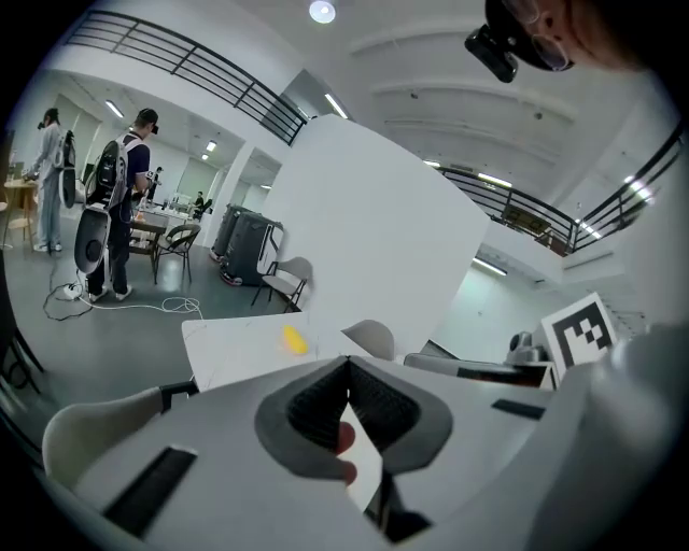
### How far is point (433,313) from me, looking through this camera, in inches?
Looks like 54.2 inches.

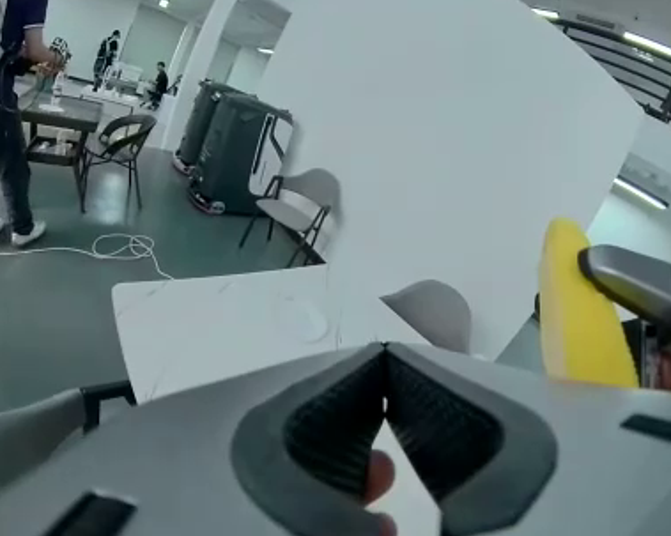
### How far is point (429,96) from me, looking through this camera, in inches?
Looks like 58.2 inches.

